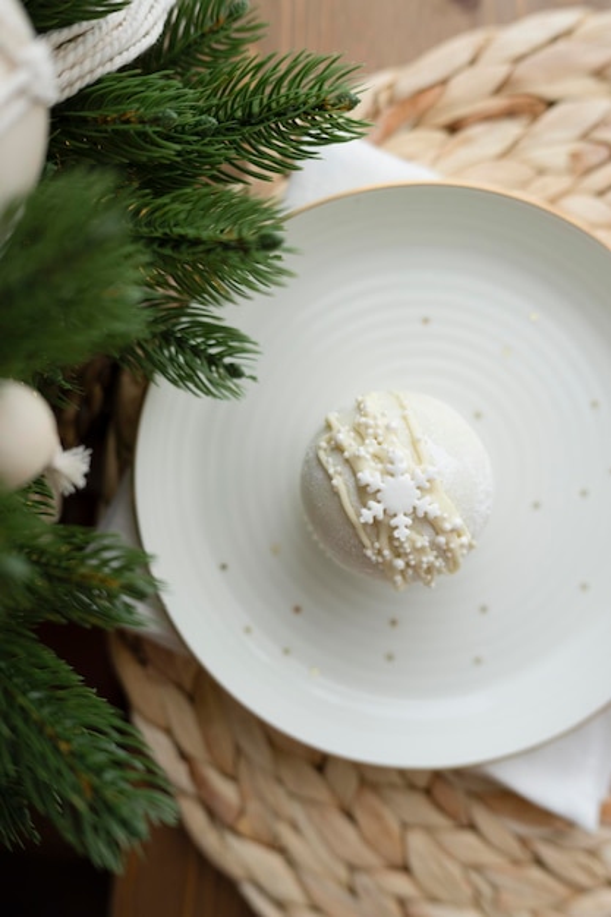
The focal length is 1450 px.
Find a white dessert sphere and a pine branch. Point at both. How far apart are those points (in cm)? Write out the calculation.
White dessert sphere: at (397, 487), depth ≈ 52.4 cm
Pine branch: at (208, 120), depth ≈ 42.4 cm
Gap across the image ≈ 12.5 cm
Depth gap = 52.4 − 42.4 = 10.0 cm
Straight-line distance = √(gap across the image² + depth gap²) = √(12.5² + 10.0²) = 16.0 cm
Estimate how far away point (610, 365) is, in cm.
59.9
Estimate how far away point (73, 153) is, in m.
0.439
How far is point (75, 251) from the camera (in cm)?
33.2
